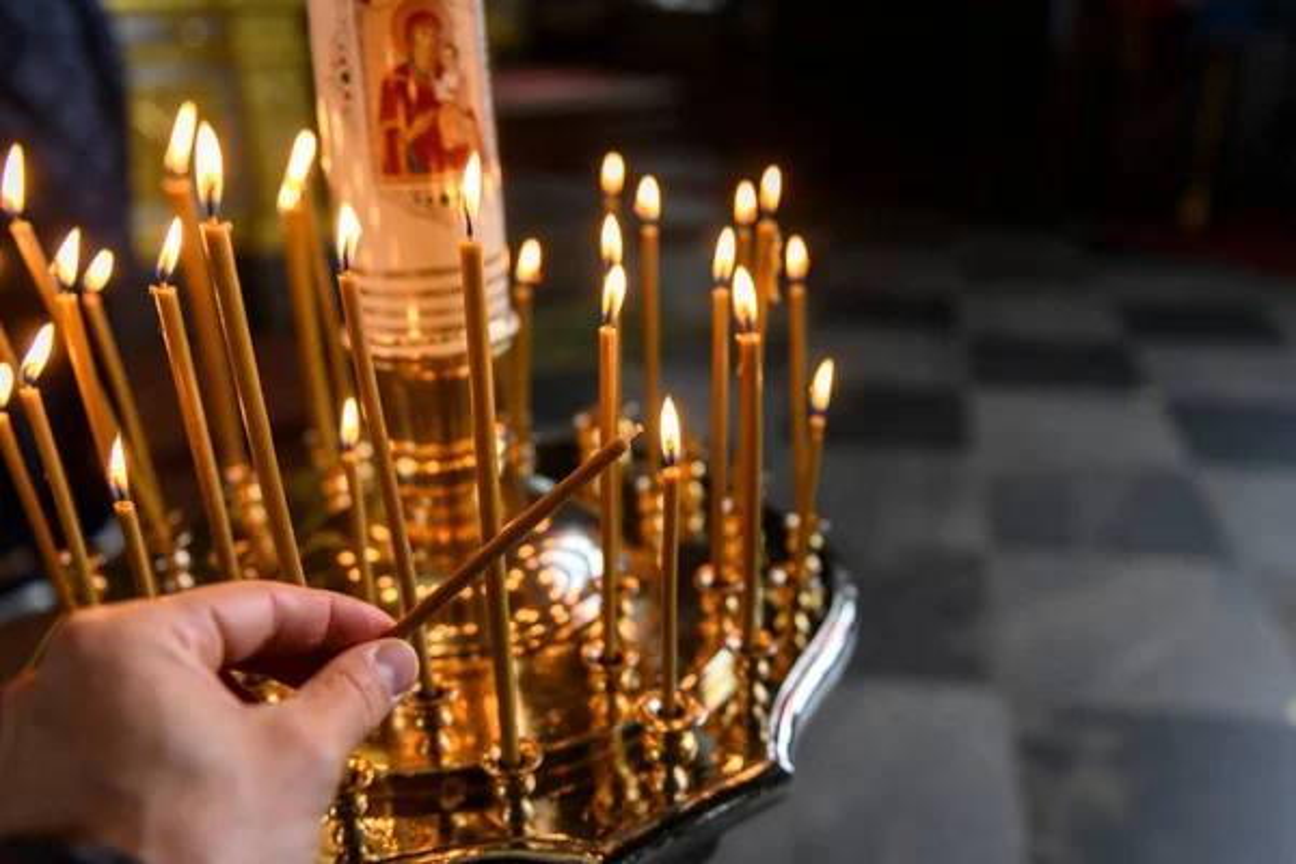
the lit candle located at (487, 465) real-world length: 7.1 inches
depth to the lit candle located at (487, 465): 20.4 inches
